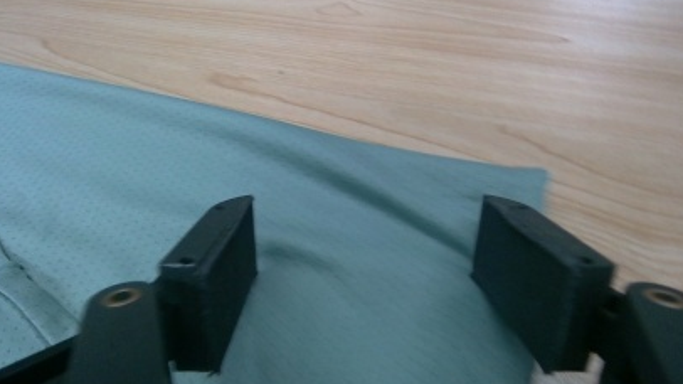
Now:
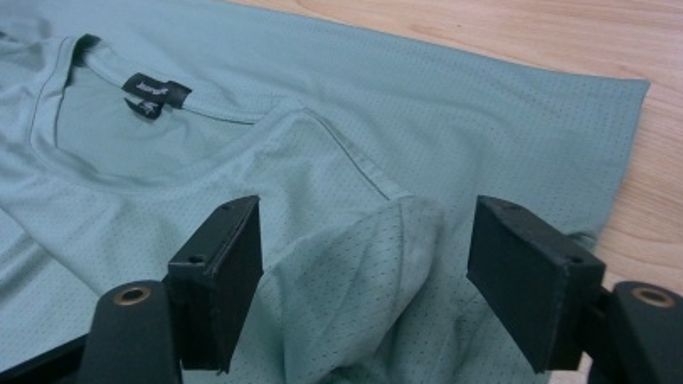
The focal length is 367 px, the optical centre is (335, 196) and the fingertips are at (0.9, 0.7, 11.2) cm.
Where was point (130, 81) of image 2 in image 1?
out of view
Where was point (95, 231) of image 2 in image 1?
out of view
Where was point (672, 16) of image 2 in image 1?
[548, 46]
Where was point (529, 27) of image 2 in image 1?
[377, 70]
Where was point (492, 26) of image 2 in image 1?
[327, 69]
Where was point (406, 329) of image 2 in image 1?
out of view
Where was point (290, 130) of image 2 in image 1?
out of view
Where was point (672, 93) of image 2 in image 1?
[568, 167]
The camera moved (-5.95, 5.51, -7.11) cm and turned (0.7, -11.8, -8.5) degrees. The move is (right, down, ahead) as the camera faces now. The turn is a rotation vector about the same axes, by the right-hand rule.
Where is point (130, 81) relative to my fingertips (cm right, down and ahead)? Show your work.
Same point in image 1: out of view, so can't triangulate
Depth by eye ≈ 23.0 cm
Right of the camera ≈ -13.0 cm
Down from the camera ≈ -7.3 cm
From the fingertips = (right, down, depth) - fingertips = (-13.0, -7.3, 23.0) - (0.9, 0.7, 11.2) = (-13.9, -8.0, 11.8) cm
Would closing now pinch that exact spot? no
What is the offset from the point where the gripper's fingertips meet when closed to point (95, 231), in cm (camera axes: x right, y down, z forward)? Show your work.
Same point in image 1: out of view, so can't triangulate
Depth by eye ≈ 17.5 cm
Right of the camera ≈ -11.6 cm
Down from the camera ≈ 1.7 cm
From the fingertips = (right, down, depth) - fingertips = (-11.6, 1.7, 17.5) - (0.9, 0.7, 11.2) = (-12.5, 1.0, 6.3) cm
Would closing now pinch that exact spot? no
